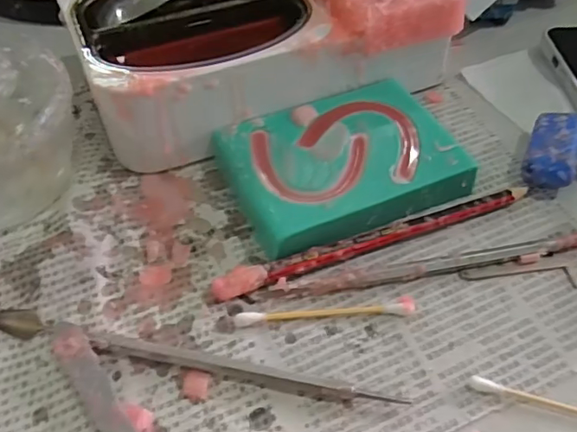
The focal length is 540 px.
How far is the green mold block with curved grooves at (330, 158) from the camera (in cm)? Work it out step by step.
Opposite edges: (239, 205), (451, 134)
Physical span ≈ 11.0 cm
Apparent span = √((451 - 239)² + (205 - 134)²) = 224 px
Depth = focal length × physical span / apparent span = 540 × 11.0 / 224 = 26.5 cm
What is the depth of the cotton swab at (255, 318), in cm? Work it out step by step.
Opposite edges: (233, 322), (416, 305)
Physical span ≈ 7.5 cm
Apparent span = √((416 - 233)² + (322 - 305)²) = 184 px
Depth = focal length × physical span / apparent span = 540 × 7.5 / 184 = 22.0 cm
